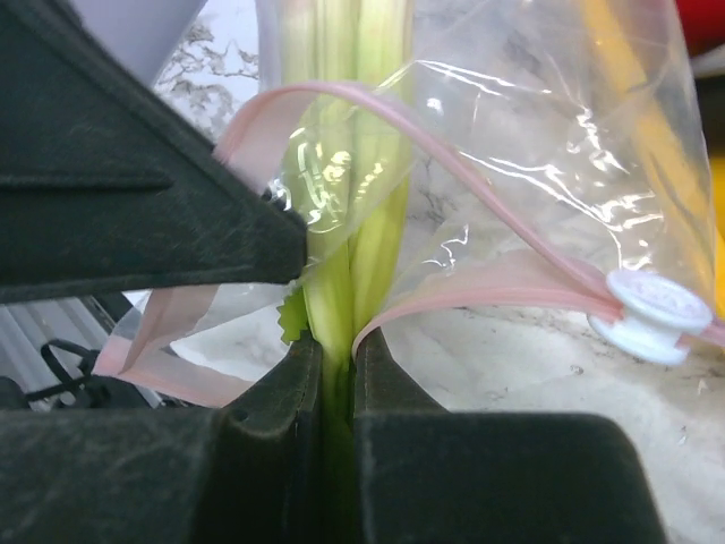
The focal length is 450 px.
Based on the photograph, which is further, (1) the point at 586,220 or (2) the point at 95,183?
(1) the point at 586,220

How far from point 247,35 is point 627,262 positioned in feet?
1.152

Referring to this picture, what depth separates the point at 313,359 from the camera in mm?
107

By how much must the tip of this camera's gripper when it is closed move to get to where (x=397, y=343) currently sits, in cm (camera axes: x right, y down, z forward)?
(2.5, 2.1, 11.5)

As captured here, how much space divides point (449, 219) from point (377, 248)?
0.137 meters

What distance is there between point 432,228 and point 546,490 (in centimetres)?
24.7

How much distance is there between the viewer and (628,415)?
20.8 centimetres

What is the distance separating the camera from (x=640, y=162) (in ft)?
0.733

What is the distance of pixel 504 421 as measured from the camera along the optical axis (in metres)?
0.033

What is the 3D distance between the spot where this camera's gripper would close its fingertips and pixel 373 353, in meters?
0.039

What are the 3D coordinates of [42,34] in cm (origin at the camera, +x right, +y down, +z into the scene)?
(-6.1, -4.5, 8.3)

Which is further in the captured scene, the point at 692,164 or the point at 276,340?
the point at 276,340

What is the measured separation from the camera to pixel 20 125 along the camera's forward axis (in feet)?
0.285

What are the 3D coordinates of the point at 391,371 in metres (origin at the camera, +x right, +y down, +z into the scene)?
(0.006, 0.021, 0.099)

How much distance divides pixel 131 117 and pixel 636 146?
0.231m

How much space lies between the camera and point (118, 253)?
9.8cm

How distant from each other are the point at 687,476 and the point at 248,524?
225 millimetres

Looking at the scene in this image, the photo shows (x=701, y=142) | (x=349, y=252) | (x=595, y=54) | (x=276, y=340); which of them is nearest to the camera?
(x=349, y=252)

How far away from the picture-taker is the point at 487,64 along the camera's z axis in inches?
10.79

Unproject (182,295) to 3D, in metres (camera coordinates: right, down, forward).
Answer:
(-0.046, 0.005, 0.113)

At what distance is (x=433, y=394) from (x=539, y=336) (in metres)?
0.066

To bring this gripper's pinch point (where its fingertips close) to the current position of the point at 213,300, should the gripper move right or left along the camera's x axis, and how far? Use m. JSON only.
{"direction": "left", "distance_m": 0.035}

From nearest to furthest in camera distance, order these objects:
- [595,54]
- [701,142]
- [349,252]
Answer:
1. [349,252]
2. [701,142]
3. [595,54]

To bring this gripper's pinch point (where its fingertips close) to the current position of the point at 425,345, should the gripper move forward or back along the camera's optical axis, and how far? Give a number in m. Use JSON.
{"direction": "forward", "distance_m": 0.107}

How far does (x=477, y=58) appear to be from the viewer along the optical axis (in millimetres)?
277

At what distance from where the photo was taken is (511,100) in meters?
0.262

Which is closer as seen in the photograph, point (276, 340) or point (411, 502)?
point (411, 502)
